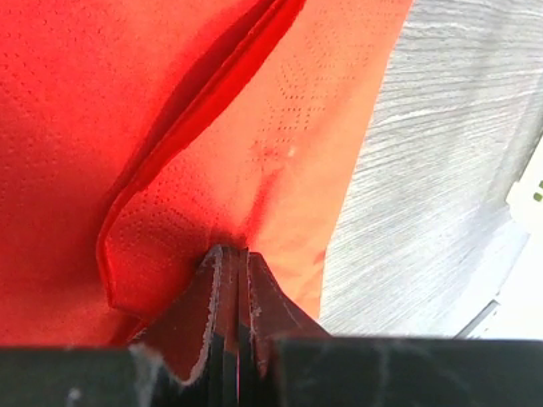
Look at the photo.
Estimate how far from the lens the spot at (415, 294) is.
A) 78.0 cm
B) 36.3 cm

B) 36.3 cm

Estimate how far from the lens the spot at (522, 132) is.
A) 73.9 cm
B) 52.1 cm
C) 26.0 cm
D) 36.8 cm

D) 36.8 cm

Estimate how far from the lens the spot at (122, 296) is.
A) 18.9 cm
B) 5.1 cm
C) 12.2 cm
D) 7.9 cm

C) 12.2 cm

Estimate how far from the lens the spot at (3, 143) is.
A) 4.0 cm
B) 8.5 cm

B) 8.5 cm

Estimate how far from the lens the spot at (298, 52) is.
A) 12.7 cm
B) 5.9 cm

A) 12.7 cm

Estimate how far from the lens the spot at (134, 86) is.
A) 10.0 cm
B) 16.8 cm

A) 10.0 cm

